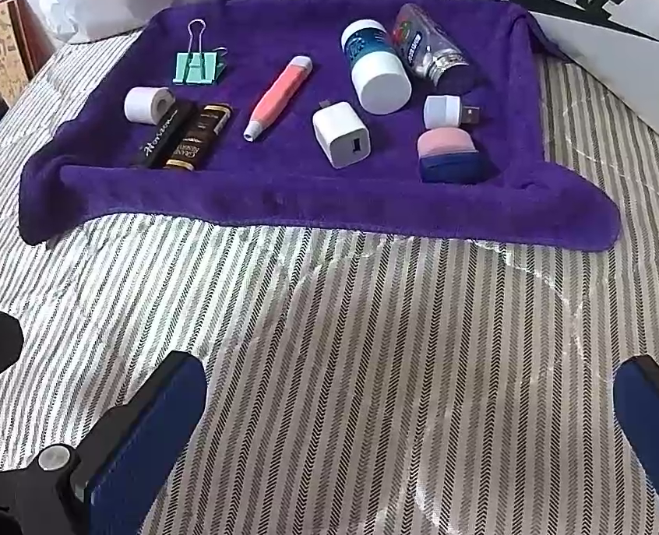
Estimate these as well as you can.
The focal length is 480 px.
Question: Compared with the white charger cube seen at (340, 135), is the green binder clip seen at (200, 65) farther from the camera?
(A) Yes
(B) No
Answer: (A) Yes

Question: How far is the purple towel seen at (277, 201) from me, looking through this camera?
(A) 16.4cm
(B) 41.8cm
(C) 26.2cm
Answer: (C) 26.2cm

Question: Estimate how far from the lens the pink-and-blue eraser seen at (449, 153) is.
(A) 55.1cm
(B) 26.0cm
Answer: (B) 26.0cm

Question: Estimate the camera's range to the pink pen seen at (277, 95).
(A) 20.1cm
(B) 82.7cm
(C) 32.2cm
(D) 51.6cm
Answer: (C) 32.2cm

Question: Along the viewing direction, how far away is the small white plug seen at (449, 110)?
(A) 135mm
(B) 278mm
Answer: (B) 278mm

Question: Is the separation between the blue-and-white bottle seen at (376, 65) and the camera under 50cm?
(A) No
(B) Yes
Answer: (B) Yes

